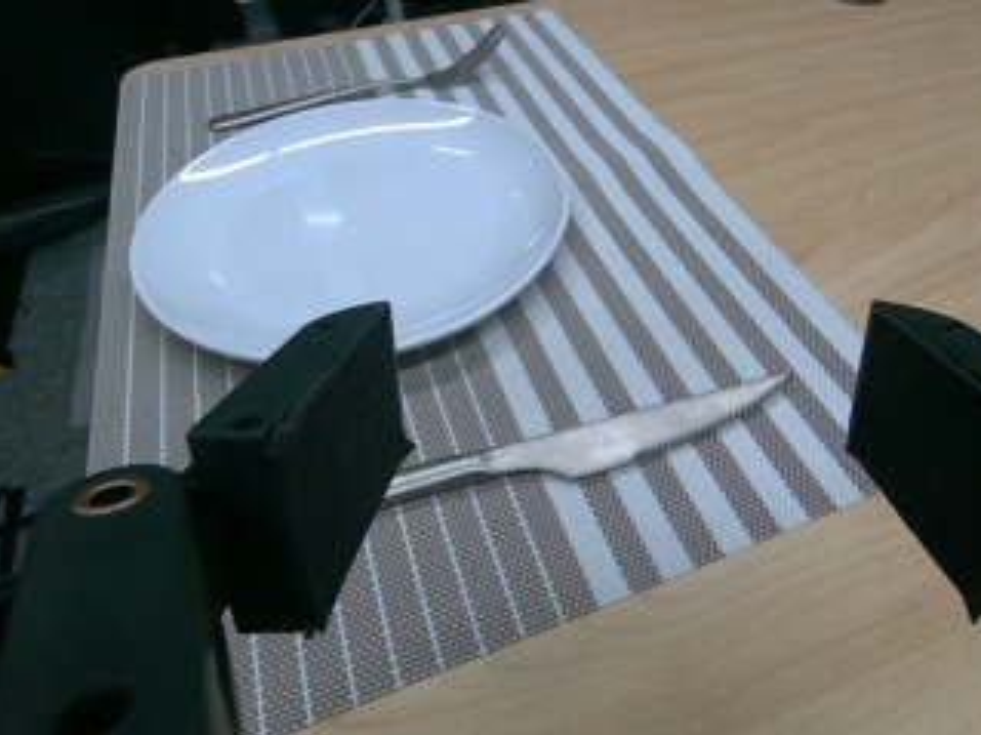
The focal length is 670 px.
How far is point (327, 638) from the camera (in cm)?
20.3
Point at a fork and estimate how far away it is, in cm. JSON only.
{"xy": [453, 75], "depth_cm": 43.8}
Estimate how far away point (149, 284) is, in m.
0.28
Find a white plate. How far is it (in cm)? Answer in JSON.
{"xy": [376, 201], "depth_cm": 34.6}
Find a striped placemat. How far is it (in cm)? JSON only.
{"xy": [668, 312], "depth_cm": 29.7}
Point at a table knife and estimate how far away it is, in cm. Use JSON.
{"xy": [579, 453], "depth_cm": 24.3}
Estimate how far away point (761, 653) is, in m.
0.20
